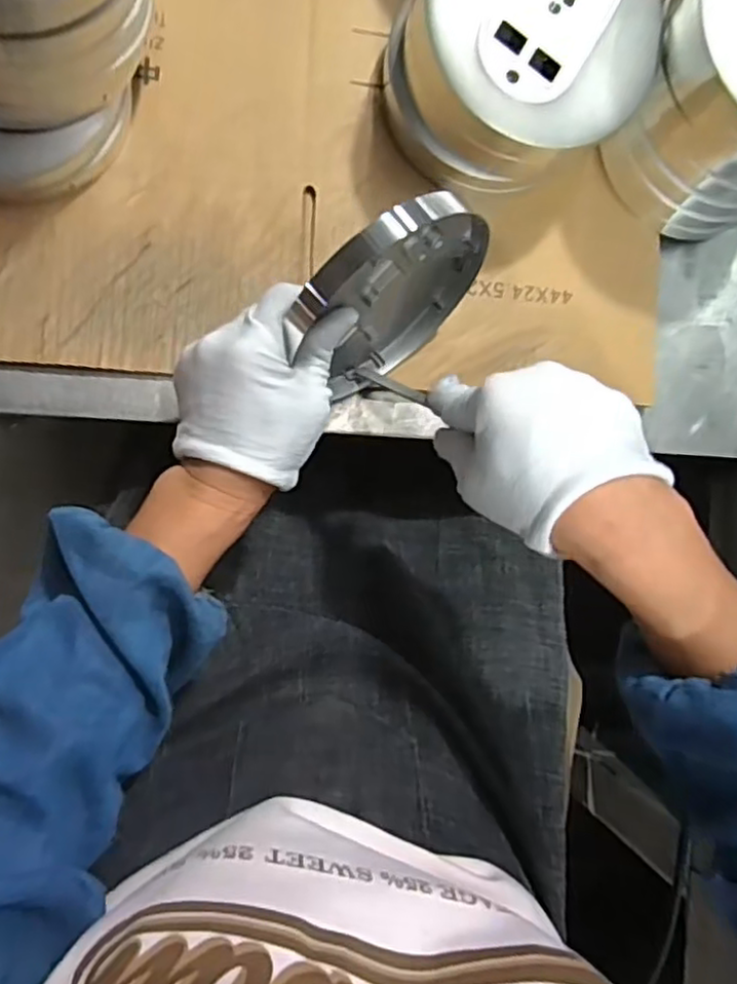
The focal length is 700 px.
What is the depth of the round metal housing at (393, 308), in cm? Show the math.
Endpoints: (426, 193), (339, 401)
Real size ~ 12.6 cm
Size in the image = sqrt((426 - 339)**2 + (401 - 193)**2) = 225 px
Distance from the camera = focal length * real size / size in the image = 700 * 12.6 / 225 = 39.2 cm
